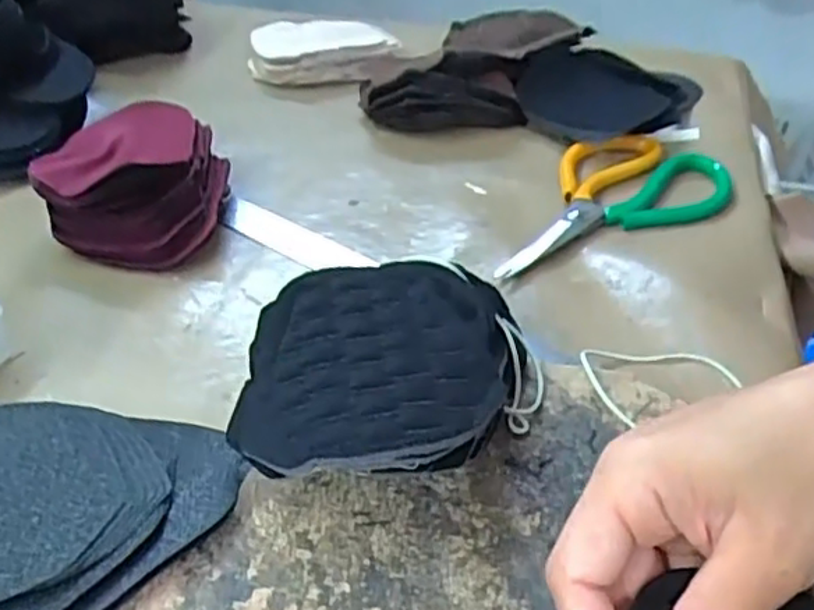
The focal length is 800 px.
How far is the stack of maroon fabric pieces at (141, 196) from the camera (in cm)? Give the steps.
Edges: (27, 175), (229, 175)
Real size ~ 11.9 cm
Size in pixels = 229 - 27 = 202 px
Distance from the camera = focal length * real size / size in pixels = 800 * 11.9 / 202 = 47.1 cm
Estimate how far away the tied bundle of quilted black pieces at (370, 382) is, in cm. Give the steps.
Edges: (239, 393), (513, 393)
Real size ~ 11.2 cm
Size in pixels = 513 - 239 = 274 px
Distance from the camera = focal length * real size / size in pixels = 800 * 11.2 / 274 = 32.7 cm
